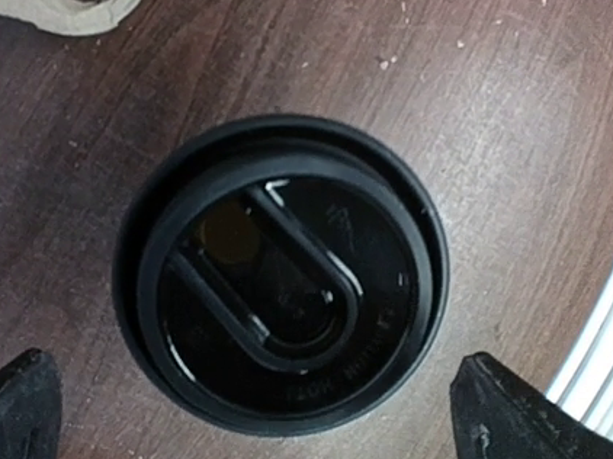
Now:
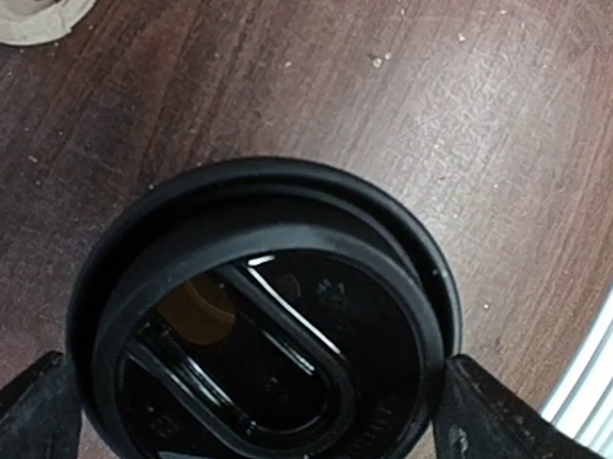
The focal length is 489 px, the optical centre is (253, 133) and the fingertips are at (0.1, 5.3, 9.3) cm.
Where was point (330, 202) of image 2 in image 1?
[339, 153]
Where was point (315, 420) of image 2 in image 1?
[326, 333]
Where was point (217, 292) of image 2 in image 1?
[244, 219]
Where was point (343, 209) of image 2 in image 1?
[349, 159]
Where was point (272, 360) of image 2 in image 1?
[289, 277]
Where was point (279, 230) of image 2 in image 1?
[294, 158]
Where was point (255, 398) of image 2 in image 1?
[274, 312]
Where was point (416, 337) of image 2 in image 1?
[408, 260]
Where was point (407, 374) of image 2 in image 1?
[402, 293]
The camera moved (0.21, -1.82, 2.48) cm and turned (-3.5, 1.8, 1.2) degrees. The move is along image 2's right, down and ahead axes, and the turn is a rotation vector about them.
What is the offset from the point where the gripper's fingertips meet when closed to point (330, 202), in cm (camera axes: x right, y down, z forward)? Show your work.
Match in image 1: (339, 153)
Lens distortion: small
Corrected for the turn = (339, 153) rotated by (3.5, -1.8, -1.2) degrees = (323, 121)
Shift in y = 121 - 202 = -81 px
Pixels from centre = 121 - 133 = -12 px
Depth = (focal length × move down - pixels from centre × move ahead) / shift = (489 × (-1.82) - (-12) × 2.48) / (-81) = (-889.98 - (-29.76)) / (-81) = -860.22 / (-81) = 10.6 cm
Right of the camera = (x - centre x) × depth / focal length = (330 - 253) × 10.6 / 489 = 1.7 cm
Down from the camera = (y - centre y) × depth / focal length = (202 - 133) × 10.6 / 489 = 1.5 cm
From the fingertips = (right, down, depth) - fingertips = (1.7, 1.5, 10.6) - (0.1, 5.3, 9.3) = (1.6, -3.8, 1.3) cm
Between the fingers? no
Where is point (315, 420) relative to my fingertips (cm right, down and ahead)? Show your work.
Match in image 1: (326, 333)
Lens distortion: too large to triangulate
Depth by eye ≈ 8.9 cm
Right of the camera ≈ 1.3 cm
Down from the camera ≈ 5.9 cm
From the fingertips = (right, down, depth) - fingertips = (1.3, 5.9, 8.9) - (0.1, 5.3, 9.3) = (1.2, 0.6, -0.4) cm
Between the fingers? yes
